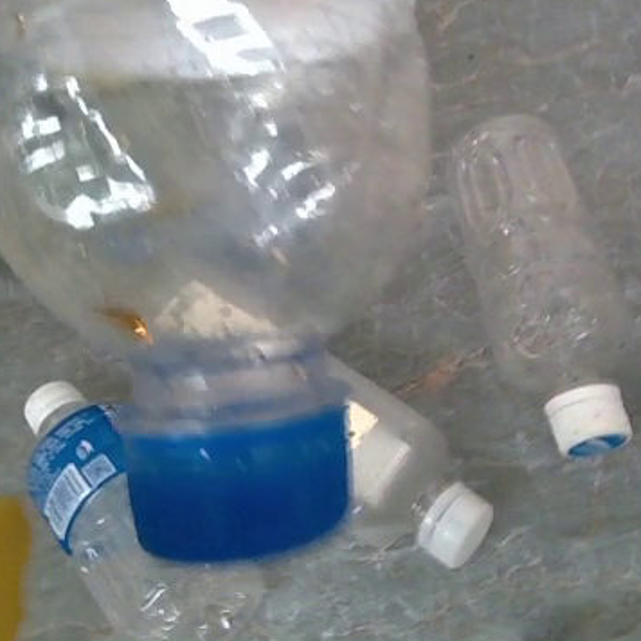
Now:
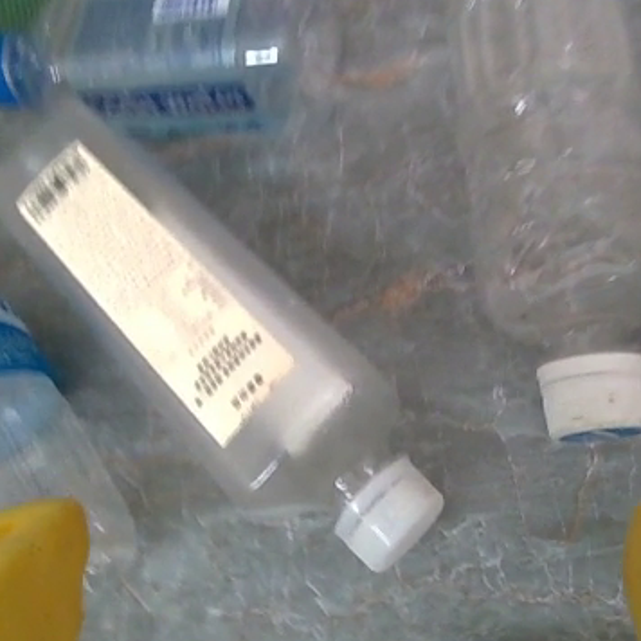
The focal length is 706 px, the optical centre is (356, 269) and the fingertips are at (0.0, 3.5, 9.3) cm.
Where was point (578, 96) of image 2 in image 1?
[544, 219]
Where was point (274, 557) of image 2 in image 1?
[369, 584]
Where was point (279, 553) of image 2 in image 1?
[373, 581]
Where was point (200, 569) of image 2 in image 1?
[312, 603]
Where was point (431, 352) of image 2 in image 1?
[466, 413]
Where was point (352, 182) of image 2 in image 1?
[390, 299]
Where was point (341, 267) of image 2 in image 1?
[391, 361]
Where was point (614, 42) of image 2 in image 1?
[563, 181]
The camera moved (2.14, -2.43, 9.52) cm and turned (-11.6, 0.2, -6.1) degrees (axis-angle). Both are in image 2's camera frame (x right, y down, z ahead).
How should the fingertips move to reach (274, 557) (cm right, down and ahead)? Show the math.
Same point in image 1: (369, 584)
Lens distortion: small
Without the rotation = (369, 584) rotated by (11.6, -0.2, 6.1) degrees = (342, 425)
Parallax in y = 425 - 557 = -132 px
Pixels from centre = 425 - 269 = 156 px
Depth = (focal length * move down - pixels from centre * move ahead) / parallax = (706 * (-2.43) - 156 * 9.52) / (-132) = (-1715.58 - 1485.12) / (-132) = -3200.7 / (-132) = 24.2 cm
Right of the camera = (x - centre x) * depth / focal length = (274 - 356) * 24.2 / 706 = -2.8 cm
Down from the camera = (y - centre y) * depth / focal length = (557 - 269) * 24.2 / 706 = 9.9 cm
Offset = (right, down, depth) - fingertips = (-2.8, 9.9, 24.2) - (0.0, 3.5, 9.3) = (-2.8, 6.4, 14.9) cm
Between the fingers? no
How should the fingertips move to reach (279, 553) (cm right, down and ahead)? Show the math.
Same point in image 1: (373, 581)
Lens distortion: small
Without the rotation = (373, 581) rotated by (11.6, -0.2, 6.1) degrees = (346, 422)
Parallax in y = 422 - 553 = -131 px
Pixels from centre = 422 - 269 = 153 px
Depth = (focal length * move down - pixels from centre * move ahead) / parallax = (706 * (-2.43) - 153 * 9.52) / (-131) = (-1715.58 - 1456.56) / (-131) = -3172.14 / (-131) = 24.2 cm
Right of the camera = (x - centre x) * depth / focal length = (279 - 356) * 24.2 / 706 = -2.6 cm
Down from the camera = (y - centre y) * depth / focal length = (553 - 269) * 24.2 / 706 = 9.7 cm
Offset = (right, down, depth) - fingertips = (-2.6, 9.7, 24.2) - (0.0, 3.5, 9.3) = (-2.6, 6.2, 14.9) cm
Between the fingers? no
